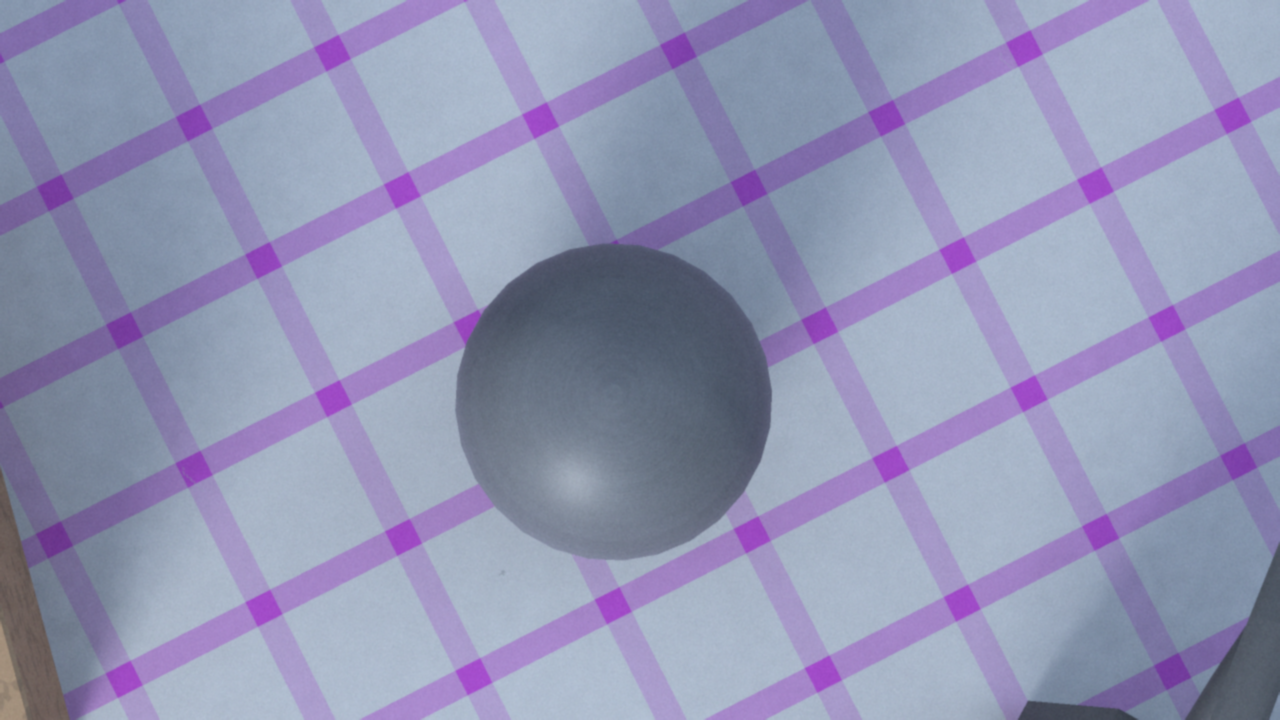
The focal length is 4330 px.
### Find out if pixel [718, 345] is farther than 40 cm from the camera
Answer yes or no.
Yes.

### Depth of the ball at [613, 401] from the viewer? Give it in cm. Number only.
75

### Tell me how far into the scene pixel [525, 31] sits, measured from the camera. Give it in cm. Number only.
81

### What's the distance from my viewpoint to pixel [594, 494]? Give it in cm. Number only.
75

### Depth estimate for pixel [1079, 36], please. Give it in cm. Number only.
81

